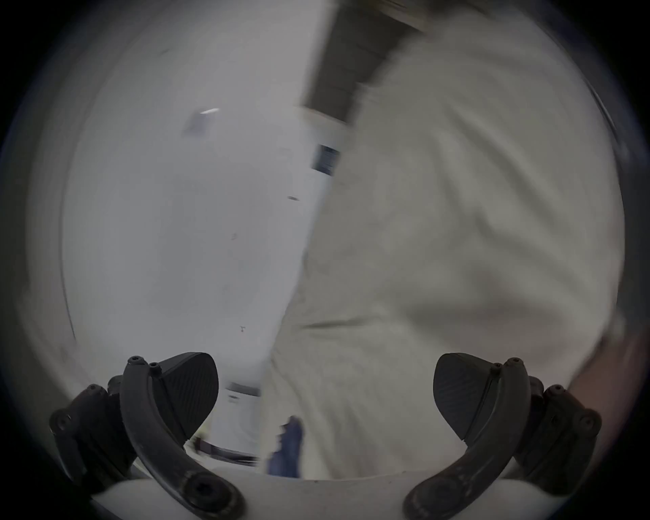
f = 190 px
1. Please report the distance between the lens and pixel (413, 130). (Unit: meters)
0.328 m.
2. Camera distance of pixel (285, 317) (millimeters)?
I'd estimate 1127 mm.
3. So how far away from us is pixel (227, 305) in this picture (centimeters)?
Somewhere near 120.4 cm.
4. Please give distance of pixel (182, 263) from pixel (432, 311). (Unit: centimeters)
Somewhere around 138.5 cm.
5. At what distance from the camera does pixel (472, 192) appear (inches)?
The camera is 7.7 in from pixel (472, 192).
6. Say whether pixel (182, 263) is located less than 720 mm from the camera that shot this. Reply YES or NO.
NO
